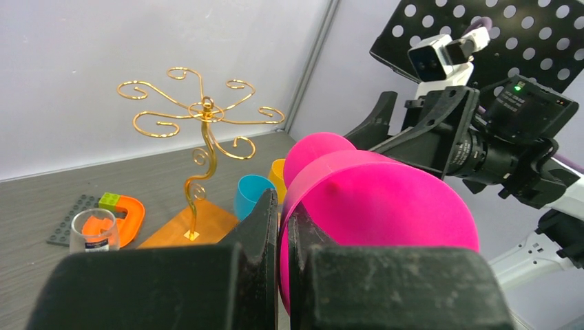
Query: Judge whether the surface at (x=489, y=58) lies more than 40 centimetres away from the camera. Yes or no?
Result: Yes.
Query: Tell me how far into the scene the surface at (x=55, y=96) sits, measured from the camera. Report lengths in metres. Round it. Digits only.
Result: 0.61
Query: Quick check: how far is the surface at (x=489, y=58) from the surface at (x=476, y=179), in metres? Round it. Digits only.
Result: 0.43
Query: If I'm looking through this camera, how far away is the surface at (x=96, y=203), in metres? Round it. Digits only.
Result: 0.63
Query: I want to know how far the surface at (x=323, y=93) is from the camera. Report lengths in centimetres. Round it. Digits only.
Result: 107
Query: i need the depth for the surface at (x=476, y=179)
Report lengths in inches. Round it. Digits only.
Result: 13
